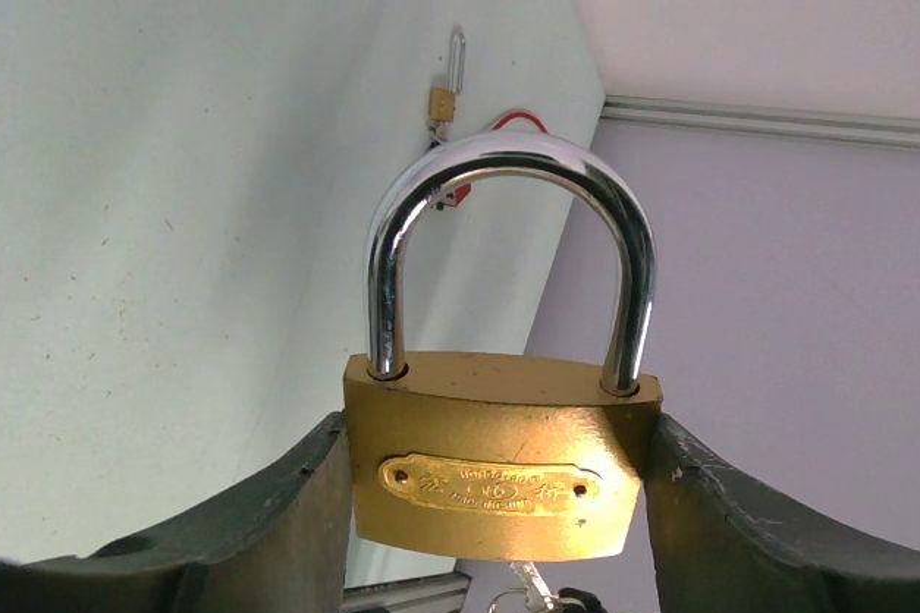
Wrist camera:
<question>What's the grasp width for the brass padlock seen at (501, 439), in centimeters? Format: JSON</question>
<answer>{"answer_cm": 5.4}</answer>
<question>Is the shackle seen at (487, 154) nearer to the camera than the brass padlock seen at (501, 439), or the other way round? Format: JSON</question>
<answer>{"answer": "shackle"}</answer>
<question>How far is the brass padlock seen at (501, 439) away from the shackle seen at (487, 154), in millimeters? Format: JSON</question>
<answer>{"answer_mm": 57}</answer>
